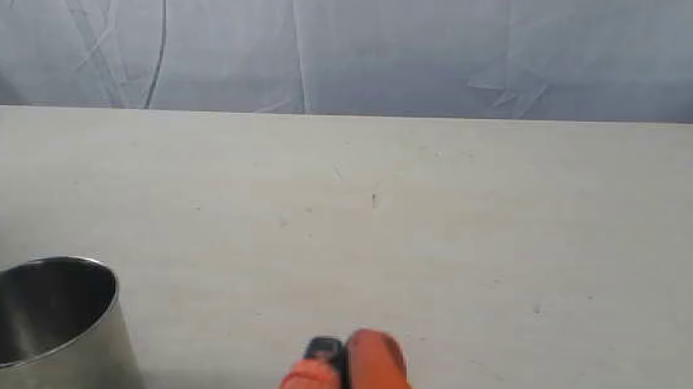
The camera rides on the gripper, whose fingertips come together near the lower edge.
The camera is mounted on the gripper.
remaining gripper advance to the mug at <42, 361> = 13.8 cm.
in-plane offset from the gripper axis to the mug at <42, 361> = Left by 13.4 cm / down by 8.6 cm.
